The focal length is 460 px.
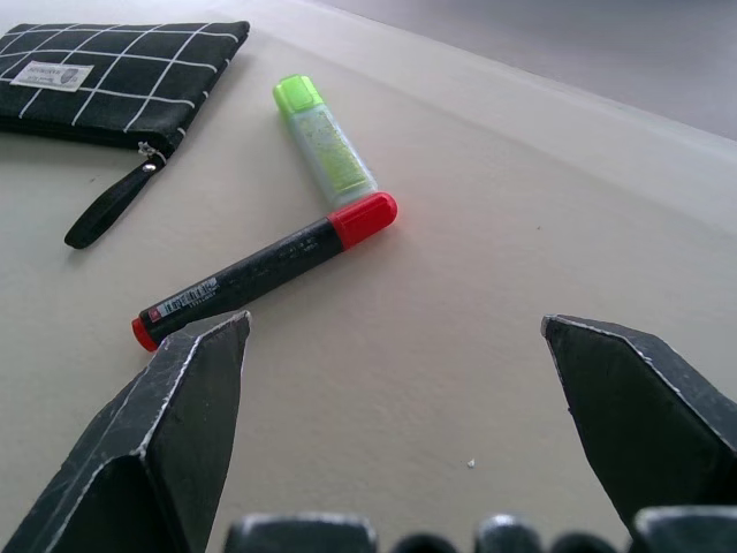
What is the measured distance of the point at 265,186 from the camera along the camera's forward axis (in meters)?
0.231

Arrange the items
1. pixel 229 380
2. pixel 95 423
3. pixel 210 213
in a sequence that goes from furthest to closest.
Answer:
1. pixel 210 213
2. pixel 229 380
3. pixel 95 423

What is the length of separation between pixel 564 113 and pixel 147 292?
22.3 centimetres

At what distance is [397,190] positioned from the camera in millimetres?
217

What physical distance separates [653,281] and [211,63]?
10.86 inches

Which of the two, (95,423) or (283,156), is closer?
(95,423)

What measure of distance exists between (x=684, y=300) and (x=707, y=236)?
0.114ft

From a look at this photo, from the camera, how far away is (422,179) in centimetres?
21.9

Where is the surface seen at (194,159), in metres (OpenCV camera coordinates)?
(-0.094, -0.065, 0.251)

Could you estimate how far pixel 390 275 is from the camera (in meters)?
0.191

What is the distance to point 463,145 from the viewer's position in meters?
0.228

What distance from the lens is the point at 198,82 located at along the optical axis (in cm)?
27.9

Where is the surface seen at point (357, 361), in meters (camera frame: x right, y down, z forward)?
(-0.002, 0.032, 0.172)

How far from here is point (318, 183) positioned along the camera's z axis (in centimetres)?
22.7

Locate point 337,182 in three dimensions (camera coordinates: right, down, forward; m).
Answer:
(-0.012, -0.045, 0.216)

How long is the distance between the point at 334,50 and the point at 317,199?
0.135 meters

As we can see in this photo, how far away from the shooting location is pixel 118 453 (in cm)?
5.5

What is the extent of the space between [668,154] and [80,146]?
0.319 meters

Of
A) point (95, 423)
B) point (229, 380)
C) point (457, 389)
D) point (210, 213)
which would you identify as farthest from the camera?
point (210, 213)

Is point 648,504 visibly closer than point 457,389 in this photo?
Yes

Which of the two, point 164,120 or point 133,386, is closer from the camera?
point 133,386

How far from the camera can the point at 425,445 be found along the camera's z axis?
0.151 m

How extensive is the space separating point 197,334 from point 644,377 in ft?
0.238
